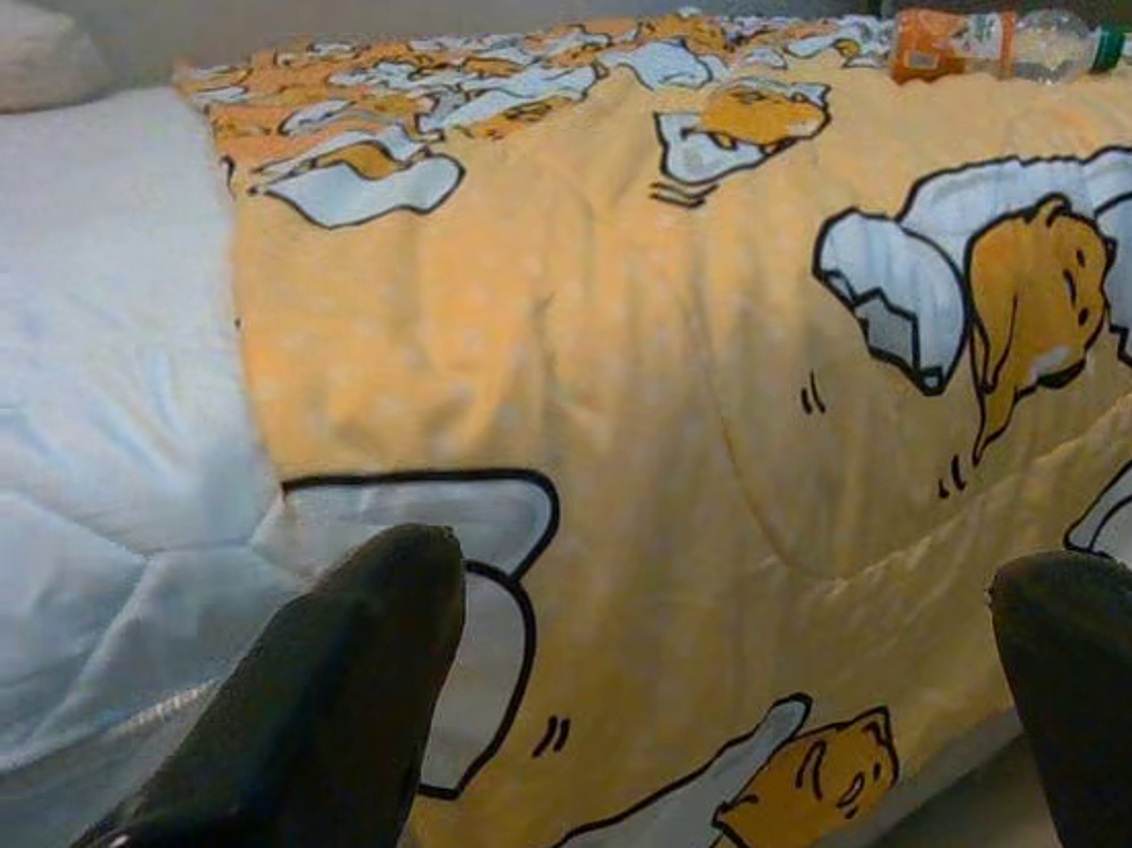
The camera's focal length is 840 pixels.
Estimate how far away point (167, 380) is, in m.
0.362
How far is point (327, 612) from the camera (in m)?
0.075
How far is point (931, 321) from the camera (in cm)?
48.5
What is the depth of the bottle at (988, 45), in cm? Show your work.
Real span: about 17.8 cm
Opposite edges: (896, 45), (1122, 45)
Span in pixels = 1122 - 896 = 226 px
Depth = focal length * real span / span in pixels = 840 * 17.8 / 226 = 66.2 cm
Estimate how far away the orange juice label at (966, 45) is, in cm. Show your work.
Real span: about 9.1 cm
Opposite edges: (896, 45), (1011, 45)
Span in pixels = 1011 - 896 = 115 px
Depth = focal length * real span / span in pixels = 840 * 9.1 / 115 = 66.5 cm
